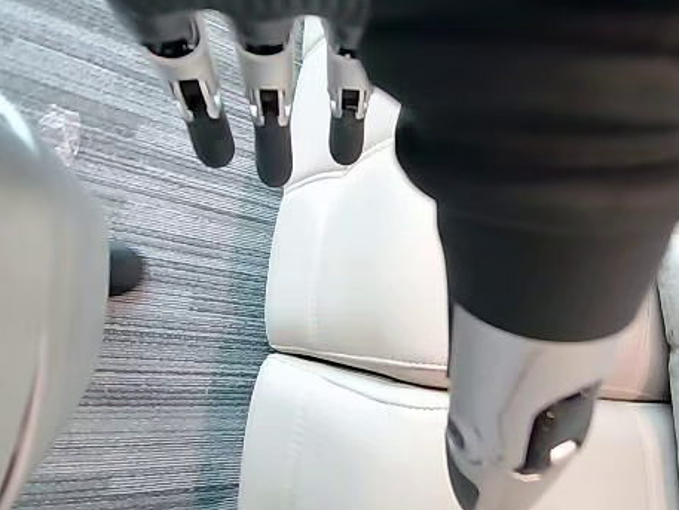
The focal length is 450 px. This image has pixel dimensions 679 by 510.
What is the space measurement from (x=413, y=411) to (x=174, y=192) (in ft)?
1.44

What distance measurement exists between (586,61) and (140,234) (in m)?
0.60

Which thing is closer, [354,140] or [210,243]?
[354,140]

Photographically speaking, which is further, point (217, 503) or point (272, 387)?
point (217, 503)

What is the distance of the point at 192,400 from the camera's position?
594 mm

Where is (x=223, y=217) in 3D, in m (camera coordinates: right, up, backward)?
(-0.165, 0.053, -0.638)

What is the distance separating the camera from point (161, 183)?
59.5cm

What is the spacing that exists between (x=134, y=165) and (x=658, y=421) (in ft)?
2.16

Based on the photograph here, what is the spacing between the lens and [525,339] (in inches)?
2.48

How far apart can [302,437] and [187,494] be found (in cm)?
28.6

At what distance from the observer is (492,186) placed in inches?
2.14

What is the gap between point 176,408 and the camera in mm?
582

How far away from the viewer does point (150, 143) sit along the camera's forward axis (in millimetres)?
590

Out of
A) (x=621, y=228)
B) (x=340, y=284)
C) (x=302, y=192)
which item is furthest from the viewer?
(x=302, y=192)

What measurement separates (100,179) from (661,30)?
613 millimetres

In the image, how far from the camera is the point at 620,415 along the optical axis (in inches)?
16.41

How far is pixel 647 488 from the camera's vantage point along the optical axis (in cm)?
40.4

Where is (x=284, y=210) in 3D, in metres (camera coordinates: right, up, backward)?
(-0.068, 0.055, -0.554)

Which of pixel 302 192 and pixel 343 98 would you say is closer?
pixel 343 98

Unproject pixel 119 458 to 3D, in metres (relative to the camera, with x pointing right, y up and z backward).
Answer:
(-0.266, -0.246, -0.542)

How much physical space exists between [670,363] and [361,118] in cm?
46.5

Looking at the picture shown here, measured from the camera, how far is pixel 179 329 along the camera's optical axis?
59.2 centimetres

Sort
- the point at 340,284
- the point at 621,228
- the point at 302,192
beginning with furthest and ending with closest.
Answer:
1. the point at 302,192
2. the point at 340,284
3. the point at 621,228
